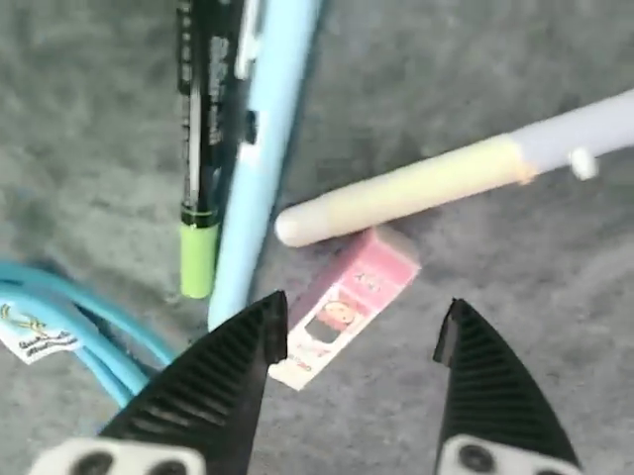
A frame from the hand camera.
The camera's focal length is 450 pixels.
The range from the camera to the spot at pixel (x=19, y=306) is 0.139 metres.
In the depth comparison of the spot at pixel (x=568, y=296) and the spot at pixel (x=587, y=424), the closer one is the spot at pixel (x=568, y=296).
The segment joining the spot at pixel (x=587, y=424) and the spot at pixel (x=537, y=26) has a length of 0.149 metres.
